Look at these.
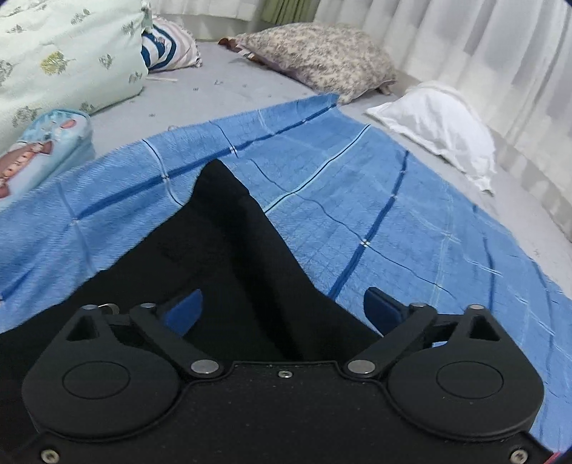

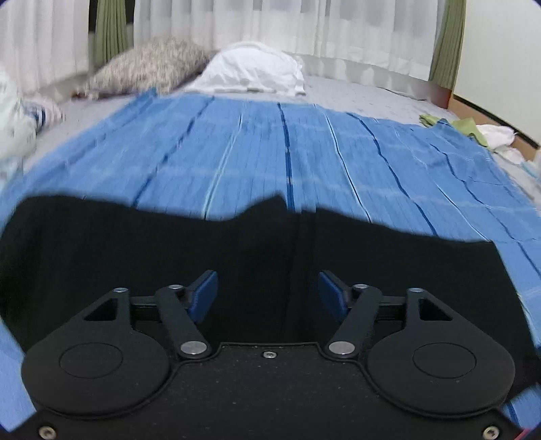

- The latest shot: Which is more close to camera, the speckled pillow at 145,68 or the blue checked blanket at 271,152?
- the blue checked blanket
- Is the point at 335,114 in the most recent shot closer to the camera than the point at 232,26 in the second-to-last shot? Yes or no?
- yes
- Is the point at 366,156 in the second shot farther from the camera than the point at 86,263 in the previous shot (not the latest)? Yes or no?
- yes
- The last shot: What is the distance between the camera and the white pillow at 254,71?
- about 34.5 inches
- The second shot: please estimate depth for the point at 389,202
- about 13.5 inches
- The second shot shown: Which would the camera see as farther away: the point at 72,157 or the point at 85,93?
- the point at 85,93
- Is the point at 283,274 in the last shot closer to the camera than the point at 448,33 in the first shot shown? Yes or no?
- yes
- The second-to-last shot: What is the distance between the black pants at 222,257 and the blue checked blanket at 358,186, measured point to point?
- about 8.9 inches
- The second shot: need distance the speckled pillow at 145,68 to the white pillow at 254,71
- about 17.8 inches
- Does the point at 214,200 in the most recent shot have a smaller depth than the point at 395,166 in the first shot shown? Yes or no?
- yes
